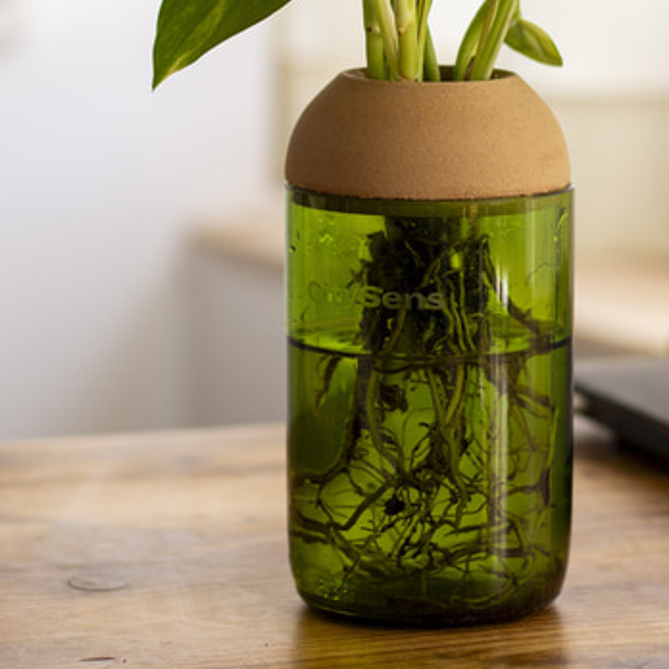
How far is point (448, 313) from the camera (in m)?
0.990
